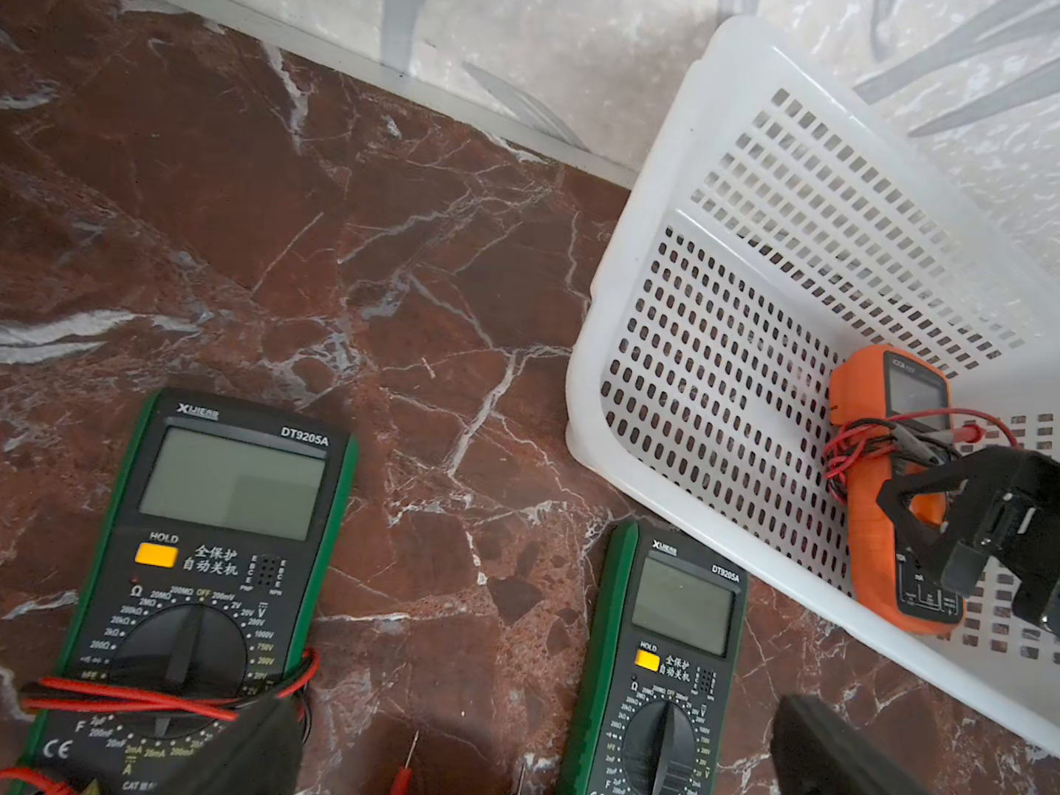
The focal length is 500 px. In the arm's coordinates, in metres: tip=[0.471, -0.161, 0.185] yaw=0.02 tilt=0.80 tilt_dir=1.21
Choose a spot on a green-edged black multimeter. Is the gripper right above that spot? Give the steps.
Green-edged black multimeter: pixel (663, 648)
Going straight down, the gripper lands at: (413, 633)
Error right in the image ~ 0.128 m
Error up in the image ~ -0.009 m
Image right, in the arm's axes = (cos(yaw), sin(yaw)) = (cos(0.02), sin(0.02)) = (1.000, 0.020)
Image up, in the arm's axes = (-sin(yaw), cos(yaw)) = (-0.020, 1.000)
Move = error right * image right + error up * image up = 0.128 * (1.000, 0.020) + (-0.009) * (-0.020, 1.000) = (0.128, -0.006) m
Target = tip + move = (0.471, -0.161) + (0.128, -0.006) = (0.599, -0.167) m
Distance to move = sqrt(0.128**2 + (-0.006)**2) = 0.128 m
Lined up (within 0.02 m)? 0.128 >= 0.02, so no
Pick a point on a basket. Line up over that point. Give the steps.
Basket: pixel (796, 241)
Going straight down, the gripper lands at: (413, 633)
Error right in the image ~ 0.247 m
Error up in the image ~ 0.242 m
Image right, in the arm's axes = (cos(yaw), sin(yaw)) = (cos(0.02), sin(0.02)) = (1.000, 0.020)
Image up, in the arm's axes = (-sin(yaw), cos(yaw)) = (-0.020, 1.000)
Move = error right * image right + error up * image up = 0.247 * (1.000, 0.020) + 0.242 * (-0.020, 1.000) = (0.242, 0.247) m
Target = tip + move = (0.471, -0.161) + (0.242, 0.247) = (0.713, 0.086) m
Distance to move = sqrt(0.242**2 + 0.247**2) = 0.346 m
Lined up to begin with (within 0.02 m)? 0.346 >= 0.02, so no
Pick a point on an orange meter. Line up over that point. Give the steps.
Orange meter: pixel (885, 383)
Going straight down, the gripper lands at: (413, 633)
Error right in the image ~ 0.294 m
Error up in the image ~ 0.144 m
Image right, in the arm's axes = (cos(yaw), sin(yaw)) = (cos(0.02), sin(0.02)) = (1.000, 0.020)
Image up, in the arm's axes = (-sin(yaw), cos(yaw)) = (-0.020, 1.000)
Move = error right * image right + error up * image up = 0.294 * (1.000, 0.020) + 0.144 * (-0.020, 1.000) = (0.291, 0.150) m
Target = tip + move = (0.471, -0.161) + (0.291, 0.150) = (0.762, -0.011) m
Distance to move = sqrt(0.291**2 + 0.150**2) = 0.327 m
Lined up to begin with (within 0.02 m)? 0.327 >= 0.02, so no
